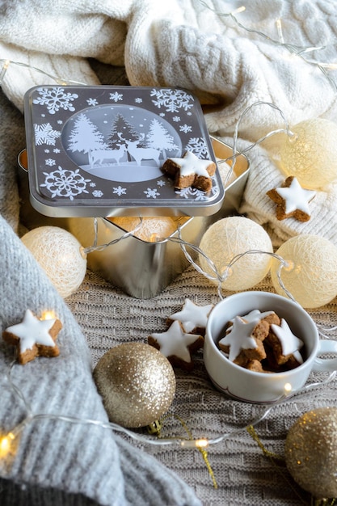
[request] Grasp planning: width of the glowing cotton ball near (x=233, y=246)?
A) 13.4 cm
B) 2.9 cm
C) 6.2 cm
[reply] C) 6.2 cm
[request] Does the width of the metal tin box near (x=135, y=251) exceed 11 cm?
A) No
B) Yes
[reply] B) Yes
[request] Kindly provide the distance between the gold glitter bauble near (x=135, y=384) and the tin box lid near (x=115, y=151).
A) 23.4 cm
B) 67.3 cm
C) 33.3 cm
D) 47.3 cm
[reply] A) 23.4 cm
[request] How far is the star-shaped cookie near (x=177, y=345) from where the picture was taken?
A) 81.9 cm
B) 17.8 cm
C) 29.6 cm
D) 49.2 cm
[reply] A) 81.9 cm
[request] is the gold glitter bauble near (x=135, y=384) thinner than 3 cm across
A) Yes
B) No
[reply] B) No
